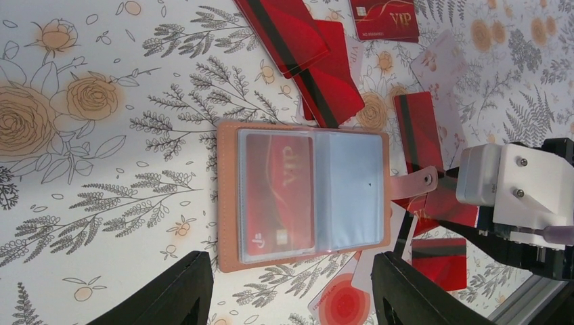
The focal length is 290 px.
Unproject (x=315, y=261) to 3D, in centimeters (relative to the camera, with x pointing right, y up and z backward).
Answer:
(2.2, -8.2, -23.9)

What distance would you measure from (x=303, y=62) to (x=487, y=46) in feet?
0.917

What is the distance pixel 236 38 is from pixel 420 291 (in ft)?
0.685

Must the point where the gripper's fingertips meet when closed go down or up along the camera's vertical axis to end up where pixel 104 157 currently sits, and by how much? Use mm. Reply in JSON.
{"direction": "up", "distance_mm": 37}

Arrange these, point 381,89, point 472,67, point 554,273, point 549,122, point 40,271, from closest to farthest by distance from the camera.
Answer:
1. point 40,271
2. point 554,273
3. point 381,89
4. point 472,67
5. point 549,122

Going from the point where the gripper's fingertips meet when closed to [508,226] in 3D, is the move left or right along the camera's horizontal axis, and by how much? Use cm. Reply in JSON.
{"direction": "right", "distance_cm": 14.0}

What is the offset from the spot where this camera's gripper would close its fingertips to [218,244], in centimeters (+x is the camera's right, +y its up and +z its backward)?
(-4.9, -2.2, -10.5)

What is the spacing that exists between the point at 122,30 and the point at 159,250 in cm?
14.3

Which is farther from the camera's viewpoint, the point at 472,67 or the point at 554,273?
the point at 472,67

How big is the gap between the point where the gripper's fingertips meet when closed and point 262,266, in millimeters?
122

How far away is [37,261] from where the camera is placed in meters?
0.161

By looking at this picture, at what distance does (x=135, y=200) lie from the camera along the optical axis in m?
0.184

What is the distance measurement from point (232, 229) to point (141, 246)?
5.8cm

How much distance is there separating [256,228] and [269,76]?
0.384 feet

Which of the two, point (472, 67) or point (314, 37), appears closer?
point (314, 37)

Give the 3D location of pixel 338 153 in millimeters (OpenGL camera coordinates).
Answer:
(41, 7, -240)

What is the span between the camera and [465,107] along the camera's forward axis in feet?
1.111

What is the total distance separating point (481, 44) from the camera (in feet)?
1.186

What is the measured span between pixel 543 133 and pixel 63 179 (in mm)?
556

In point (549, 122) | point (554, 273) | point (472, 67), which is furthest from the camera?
point (549, 122)

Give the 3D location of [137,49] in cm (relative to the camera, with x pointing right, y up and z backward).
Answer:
(-9.9, 7.3, -18.9)

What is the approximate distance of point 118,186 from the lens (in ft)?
0.591

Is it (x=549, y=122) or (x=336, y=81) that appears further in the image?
(x=549, y=122)

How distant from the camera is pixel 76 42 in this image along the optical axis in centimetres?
17.5

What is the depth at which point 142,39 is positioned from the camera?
0.191 m

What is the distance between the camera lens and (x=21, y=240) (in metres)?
0.159

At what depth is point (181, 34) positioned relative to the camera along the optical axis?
202 mm
